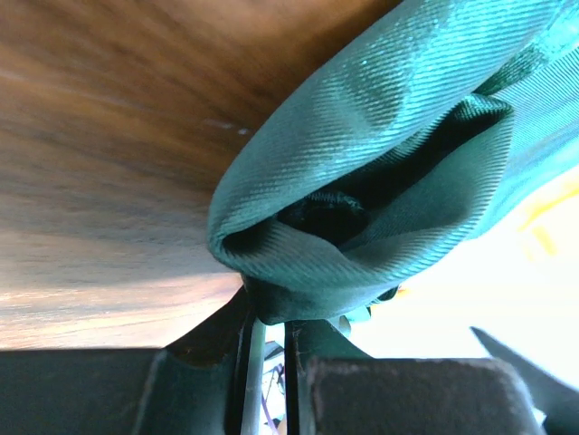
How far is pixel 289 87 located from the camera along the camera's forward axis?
0.066 meters

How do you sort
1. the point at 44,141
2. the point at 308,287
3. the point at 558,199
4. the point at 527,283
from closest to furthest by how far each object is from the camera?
the point at 44,141 < the point at 308,287 < the point at 558,199 < the point at 527,283

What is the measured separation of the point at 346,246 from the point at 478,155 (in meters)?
0.039

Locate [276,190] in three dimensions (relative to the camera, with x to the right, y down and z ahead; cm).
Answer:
(-0.3, -0.5, 6.5)

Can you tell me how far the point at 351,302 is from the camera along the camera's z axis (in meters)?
0.085

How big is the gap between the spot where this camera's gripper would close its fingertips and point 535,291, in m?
0.699

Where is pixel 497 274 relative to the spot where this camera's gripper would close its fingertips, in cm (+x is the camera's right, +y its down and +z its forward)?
(40.4, 8.1, 53.8)

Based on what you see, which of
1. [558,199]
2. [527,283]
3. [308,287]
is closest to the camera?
[308,287]

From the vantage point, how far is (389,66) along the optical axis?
5.7cm

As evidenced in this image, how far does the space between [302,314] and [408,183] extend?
4.4cm

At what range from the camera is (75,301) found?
0.107m

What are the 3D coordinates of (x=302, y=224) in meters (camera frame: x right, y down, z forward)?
(0.002, 0.001, 0.098)

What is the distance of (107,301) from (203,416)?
73mm

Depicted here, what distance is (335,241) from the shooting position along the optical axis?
101 mm

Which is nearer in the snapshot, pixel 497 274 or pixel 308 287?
pixel 308 287

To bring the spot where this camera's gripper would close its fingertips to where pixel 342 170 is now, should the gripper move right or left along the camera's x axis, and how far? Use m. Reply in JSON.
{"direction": "right", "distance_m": 0.017}

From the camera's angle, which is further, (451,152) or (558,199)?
(558,199)

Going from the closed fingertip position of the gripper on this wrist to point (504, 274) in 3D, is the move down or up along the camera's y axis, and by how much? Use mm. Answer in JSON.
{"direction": "down", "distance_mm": 80}

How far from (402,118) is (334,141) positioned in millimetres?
13

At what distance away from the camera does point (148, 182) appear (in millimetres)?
73

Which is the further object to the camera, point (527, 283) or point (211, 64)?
point (527, 283)

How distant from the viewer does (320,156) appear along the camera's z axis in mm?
62

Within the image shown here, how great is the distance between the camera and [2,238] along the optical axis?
2.71 inches

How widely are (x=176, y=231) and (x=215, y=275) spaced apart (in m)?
0.048

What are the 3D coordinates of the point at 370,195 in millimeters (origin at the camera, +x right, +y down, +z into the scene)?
(21, -7, 97)

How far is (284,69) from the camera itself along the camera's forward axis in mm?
61

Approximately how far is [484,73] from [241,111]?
1.80 inches
